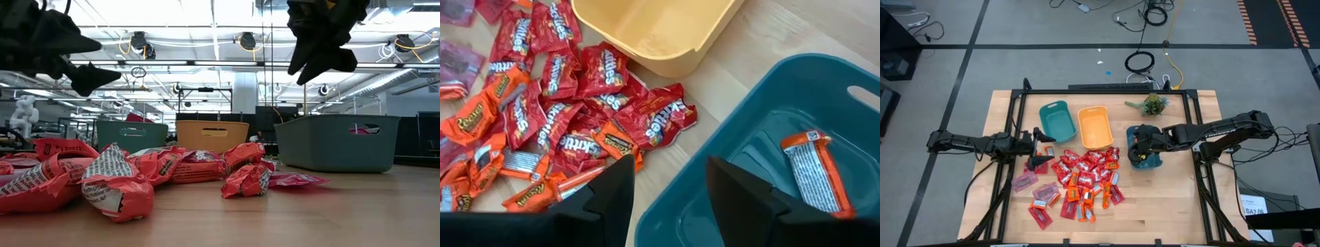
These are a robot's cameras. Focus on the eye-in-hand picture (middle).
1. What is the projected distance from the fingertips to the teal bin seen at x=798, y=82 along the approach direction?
4.0 inches from the fingertips.
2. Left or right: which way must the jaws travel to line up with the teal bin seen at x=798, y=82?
Right for the teal bin seen at x=798, y=82.
